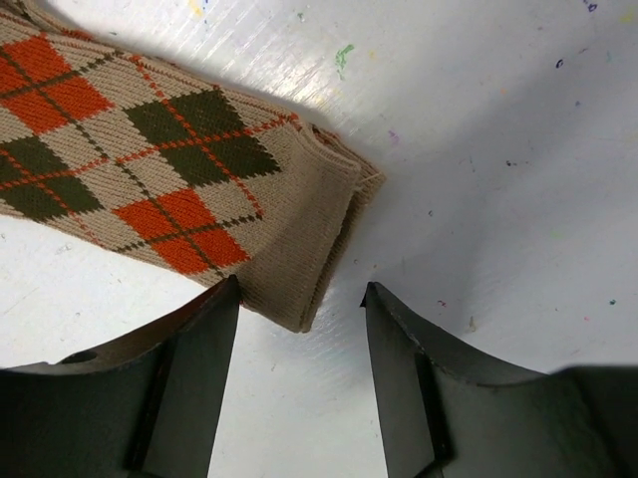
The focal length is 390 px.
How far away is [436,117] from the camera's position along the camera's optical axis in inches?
4.90

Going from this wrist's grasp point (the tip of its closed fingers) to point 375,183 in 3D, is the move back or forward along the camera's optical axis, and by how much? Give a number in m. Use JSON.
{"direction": "back", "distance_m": 0.022}

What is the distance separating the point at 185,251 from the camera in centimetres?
15.3

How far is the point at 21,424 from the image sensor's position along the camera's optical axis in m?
0.046

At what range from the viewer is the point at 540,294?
0.140 meters

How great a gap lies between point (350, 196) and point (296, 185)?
19 mm

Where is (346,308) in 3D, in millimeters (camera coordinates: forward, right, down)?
(158, 12, 27)

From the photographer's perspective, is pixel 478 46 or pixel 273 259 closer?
pixel 478 46

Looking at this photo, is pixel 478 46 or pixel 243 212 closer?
pixel 478 46

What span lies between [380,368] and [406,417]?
0.111 ft

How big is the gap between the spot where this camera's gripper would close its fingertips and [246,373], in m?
0.062

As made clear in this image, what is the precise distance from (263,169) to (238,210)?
18 mm

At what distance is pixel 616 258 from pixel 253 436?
177 mm

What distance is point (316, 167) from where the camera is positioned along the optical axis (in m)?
0.121

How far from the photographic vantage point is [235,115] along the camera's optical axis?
12.8 centimetres

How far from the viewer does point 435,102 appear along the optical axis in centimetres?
12.3

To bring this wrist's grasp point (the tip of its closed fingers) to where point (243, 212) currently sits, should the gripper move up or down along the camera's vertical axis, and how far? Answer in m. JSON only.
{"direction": "up", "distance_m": 0.028}

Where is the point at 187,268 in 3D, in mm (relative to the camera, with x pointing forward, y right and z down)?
(157, -52, 11)

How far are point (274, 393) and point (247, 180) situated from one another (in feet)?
0.345

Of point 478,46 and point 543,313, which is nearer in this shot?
point 478,46

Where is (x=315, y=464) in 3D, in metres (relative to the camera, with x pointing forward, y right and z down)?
(0.197, -0.001, 0.114)

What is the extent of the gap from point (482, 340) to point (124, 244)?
0.148 metres

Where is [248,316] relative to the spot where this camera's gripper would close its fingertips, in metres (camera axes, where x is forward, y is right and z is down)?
(0.020, -0.024, 0.015)

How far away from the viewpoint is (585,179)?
12.3cm

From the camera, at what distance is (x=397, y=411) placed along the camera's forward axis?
9.1 centimetres
